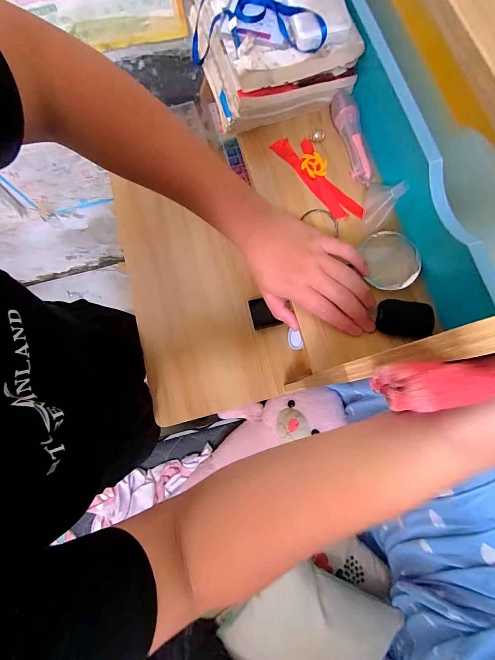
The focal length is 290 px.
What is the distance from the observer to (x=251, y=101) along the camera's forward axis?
39.2cm

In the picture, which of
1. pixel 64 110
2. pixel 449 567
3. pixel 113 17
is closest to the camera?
pixel 64 110

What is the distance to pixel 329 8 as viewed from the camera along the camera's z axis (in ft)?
1.201

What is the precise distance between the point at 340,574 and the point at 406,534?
344 mm

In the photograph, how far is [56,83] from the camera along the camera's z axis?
10.54 inches

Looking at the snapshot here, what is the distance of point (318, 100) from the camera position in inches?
16.33

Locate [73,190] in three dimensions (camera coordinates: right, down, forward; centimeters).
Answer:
(-61.2, -49.0, 102.8)

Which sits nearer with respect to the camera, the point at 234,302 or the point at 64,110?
the point at 64,110

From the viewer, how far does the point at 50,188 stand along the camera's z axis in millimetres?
994

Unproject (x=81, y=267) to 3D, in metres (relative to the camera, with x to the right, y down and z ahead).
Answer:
(-0.835, -0.316, 1.468)

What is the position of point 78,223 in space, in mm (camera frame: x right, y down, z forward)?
(-691, -434, 1196)

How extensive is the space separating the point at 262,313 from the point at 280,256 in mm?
377

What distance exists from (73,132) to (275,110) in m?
0.264

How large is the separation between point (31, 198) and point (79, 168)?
215 millimetres

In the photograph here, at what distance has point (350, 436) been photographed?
213 mm

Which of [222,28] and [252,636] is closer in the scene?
[222,28]

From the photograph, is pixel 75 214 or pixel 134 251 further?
pixel 75 214

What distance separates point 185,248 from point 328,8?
2.137 ft

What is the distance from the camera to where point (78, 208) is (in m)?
1.114

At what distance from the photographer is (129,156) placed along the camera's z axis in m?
0.315

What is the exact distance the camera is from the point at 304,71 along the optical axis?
1.232 ft

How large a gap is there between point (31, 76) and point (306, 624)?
3.585ft

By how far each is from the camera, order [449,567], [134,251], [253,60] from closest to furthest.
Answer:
[253,60], [449,567], [134,251]
